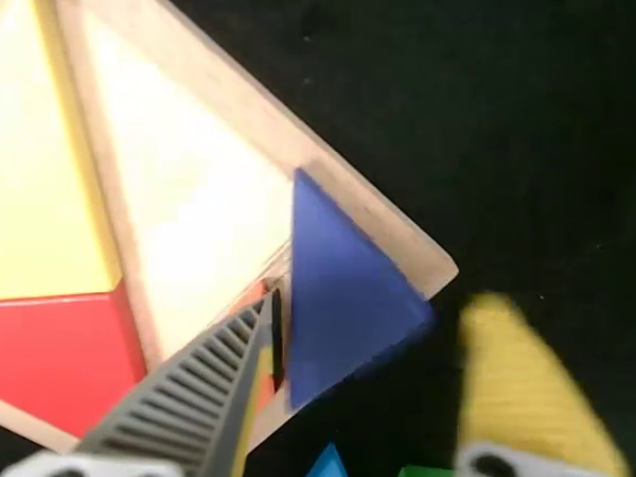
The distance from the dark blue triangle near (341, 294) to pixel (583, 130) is 6.6 centimetres.
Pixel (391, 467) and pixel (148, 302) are 9.2 centimetres apart.
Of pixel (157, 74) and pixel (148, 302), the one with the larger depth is pixel (148, 302).
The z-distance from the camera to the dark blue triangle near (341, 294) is 11.5 centimetres.
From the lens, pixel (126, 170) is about 11.1 centimetres away.
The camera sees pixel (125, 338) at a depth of 12.7 centimetres.
